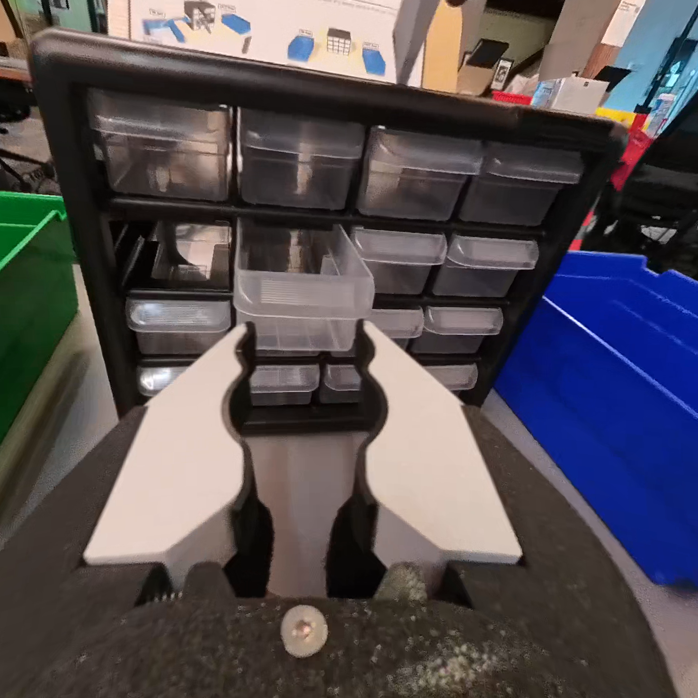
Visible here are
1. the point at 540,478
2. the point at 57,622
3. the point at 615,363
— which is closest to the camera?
the point at 57,622

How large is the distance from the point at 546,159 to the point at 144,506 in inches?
9.01

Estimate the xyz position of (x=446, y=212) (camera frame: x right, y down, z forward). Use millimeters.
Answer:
(50, -73, 216)

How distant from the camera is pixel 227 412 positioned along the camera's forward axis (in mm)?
90

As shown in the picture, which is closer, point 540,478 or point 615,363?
point 540,478

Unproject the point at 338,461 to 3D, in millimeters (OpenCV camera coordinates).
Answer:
(-9, 81, 268)

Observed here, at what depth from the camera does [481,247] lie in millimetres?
229

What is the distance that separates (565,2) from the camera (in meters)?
5.463

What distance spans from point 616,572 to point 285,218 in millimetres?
181

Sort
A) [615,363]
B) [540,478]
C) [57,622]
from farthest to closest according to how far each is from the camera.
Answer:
[615,363] → [540,478] → [57,622]

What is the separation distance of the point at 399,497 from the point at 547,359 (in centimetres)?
27.9

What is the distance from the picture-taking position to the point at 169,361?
22.3cm

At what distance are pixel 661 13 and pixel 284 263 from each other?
278.39 inches

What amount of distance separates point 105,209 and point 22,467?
6.72 inches

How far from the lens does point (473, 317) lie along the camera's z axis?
0.260m

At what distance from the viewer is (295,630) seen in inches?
1.92

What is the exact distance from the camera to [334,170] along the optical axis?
0.188 meters

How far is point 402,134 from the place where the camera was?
181mm

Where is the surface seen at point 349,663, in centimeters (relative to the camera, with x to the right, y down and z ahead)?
(0.0, 3.9, 4.5)

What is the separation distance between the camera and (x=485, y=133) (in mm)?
185

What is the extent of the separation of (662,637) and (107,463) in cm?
29.2

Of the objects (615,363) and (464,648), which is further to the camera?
(615,363)

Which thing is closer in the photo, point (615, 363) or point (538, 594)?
point (538, 594)
